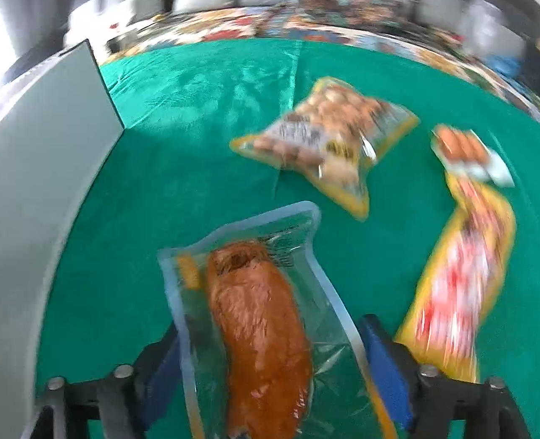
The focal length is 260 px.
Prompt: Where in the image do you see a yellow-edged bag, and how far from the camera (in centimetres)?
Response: (326, 141), 13.8 cm

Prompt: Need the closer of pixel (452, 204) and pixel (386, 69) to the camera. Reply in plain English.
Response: It's pixel (452, 204).

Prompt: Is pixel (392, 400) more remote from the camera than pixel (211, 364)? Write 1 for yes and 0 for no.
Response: 0

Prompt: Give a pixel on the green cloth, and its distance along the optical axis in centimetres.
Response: (196, 100), 20.9 cm

